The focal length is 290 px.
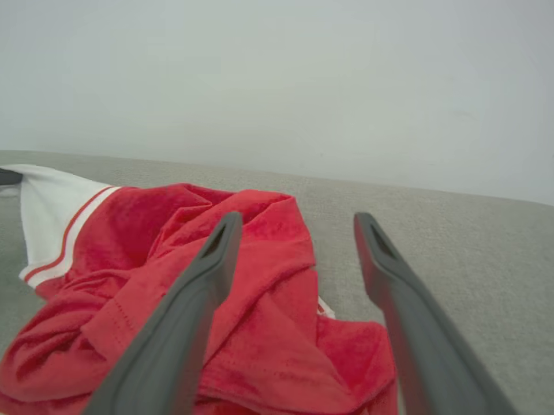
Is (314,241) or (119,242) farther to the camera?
(314,241)

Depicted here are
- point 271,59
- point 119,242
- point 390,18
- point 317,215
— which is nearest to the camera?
point 119,242

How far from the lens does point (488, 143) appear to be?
0.480m

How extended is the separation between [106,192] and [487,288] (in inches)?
11.98

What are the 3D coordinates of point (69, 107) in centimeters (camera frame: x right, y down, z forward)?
(-44.8, -21.7, 61.6)

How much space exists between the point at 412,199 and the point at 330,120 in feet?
0.786

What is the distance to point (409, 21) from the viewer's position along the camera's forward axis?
0.416 metres

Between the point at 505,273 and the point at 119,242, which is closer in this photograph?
the point at 119,242

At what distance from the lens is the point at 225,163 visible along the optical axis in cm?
60.7

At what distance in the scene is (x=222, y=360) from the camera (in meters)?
0.125

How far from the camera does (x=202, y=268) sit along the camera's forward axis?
8.4 centimetres

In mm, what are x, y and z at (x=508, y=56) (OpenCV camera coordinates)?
(367, -240, 409)

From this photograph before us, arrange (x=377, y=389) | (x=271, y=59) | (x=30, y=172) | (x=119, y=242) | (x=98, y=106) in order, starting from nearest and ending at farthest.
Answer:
(x=377, y=389) → (x=119, y=242) → (x=30, y=172) → (x=271, y=59) → (x=98, y=106)

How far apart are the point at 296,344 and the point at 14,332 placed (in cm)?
19.3

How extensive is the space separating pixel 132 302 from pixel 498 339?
234mm

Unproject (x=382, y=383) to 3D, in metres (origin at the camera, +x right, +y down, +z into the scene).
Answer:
(0.051, 0.085, 0.132)

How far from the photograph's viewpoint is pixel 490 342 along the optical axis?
179mm

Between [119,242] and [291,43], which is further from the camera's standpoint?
[291,43]

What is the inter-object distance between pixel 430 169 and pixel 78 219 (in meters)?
0.551

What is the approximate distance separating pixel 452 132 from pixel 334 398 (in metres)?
0.518

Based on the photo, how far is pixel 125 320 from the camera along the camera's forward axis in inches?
5.55

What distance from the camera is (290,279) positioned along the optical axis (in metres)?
0.168

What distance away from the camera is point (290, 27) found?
1.489 feet
